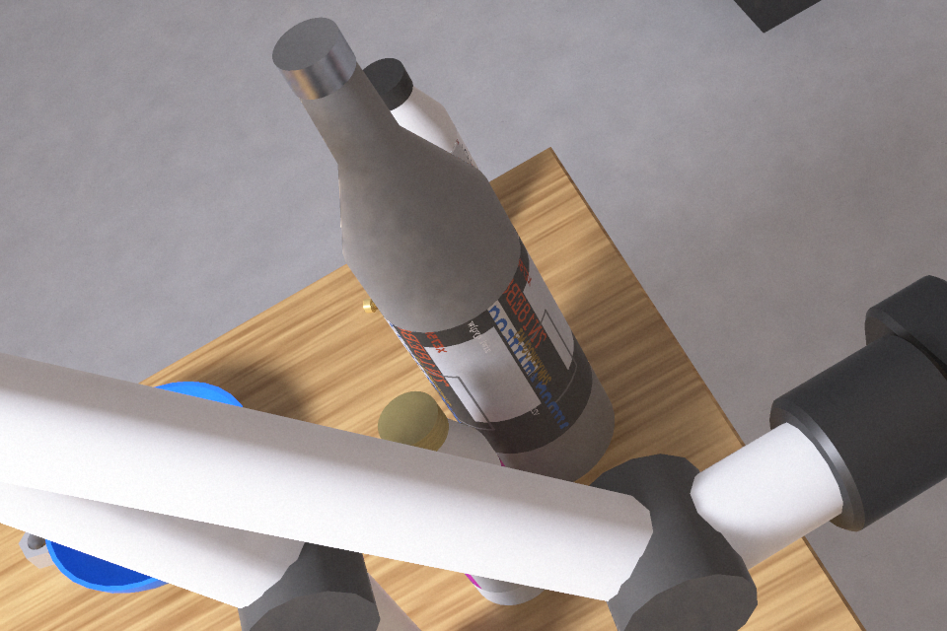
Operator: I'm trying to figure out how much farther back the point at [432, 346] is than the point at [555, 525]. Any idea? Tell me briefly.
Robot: It's 0.16 metres deeper.
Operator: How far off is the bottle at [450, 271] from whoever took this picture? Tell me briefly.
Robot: Somewhere near 0.67 metres.
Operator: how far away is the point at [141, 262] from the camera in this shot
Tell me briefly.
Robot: It's about 2.32 metres away.
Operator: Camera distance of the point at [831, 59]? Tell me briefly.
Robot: Its depth is about 2.03 metres.
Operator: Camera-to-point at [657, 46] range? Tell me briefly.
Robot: Somewhere near 2.17 metres.
